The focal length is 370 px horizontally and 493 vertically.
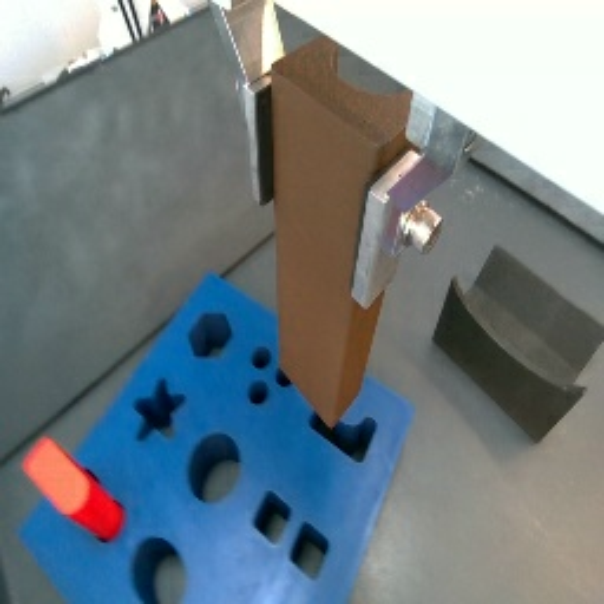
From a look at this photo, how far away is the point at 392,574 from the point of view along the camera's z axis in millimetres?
298

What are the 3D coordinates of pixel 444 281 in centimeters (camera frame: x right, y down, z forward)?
(17.6, -2.0, 43.4)

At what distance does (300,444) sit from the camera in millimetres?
300

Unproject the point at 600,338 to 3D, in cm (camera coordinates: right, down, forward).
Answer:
(29.4, 2.5, 35.3)

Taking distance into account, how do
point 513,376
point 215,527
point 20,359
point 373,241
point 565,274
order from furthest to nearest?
point 565,274 > point 20,359 > point 513,376 > point 215,527 > point 373,241

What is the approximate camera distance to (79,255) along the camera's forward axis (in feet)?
1.237

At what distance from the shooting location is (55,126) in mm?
364

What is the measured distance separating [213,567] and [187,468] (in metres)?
0.061

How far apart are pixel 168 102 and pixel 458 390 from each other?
0.387 m

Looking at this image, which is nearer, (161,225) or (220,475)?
(220,475)

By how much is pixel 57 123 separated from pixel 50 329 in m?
0.154

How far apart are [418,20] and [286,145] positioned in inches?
2.75

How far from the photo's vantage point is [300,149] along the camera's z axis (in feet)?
0.448

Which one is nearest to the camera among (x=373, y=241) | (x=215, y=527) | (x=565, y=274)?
(x=373, y=241)

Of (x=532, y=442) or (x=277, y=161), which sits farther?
(x=532, y=442)

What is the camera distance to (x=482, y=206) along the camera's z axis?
19.20 inches

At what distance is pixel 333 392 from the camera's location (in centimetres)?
20.9

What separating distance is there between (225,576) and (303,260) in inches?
7.44

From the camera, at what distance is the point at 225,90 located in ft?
1.437

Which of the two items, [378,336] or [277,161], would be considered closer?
[277,161]

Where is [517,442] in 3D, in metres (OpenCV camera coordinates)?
(0.208, 0.097, 0.342)

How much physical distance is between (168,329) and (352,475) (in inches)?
7.89

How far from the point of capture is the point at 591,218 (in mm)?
442
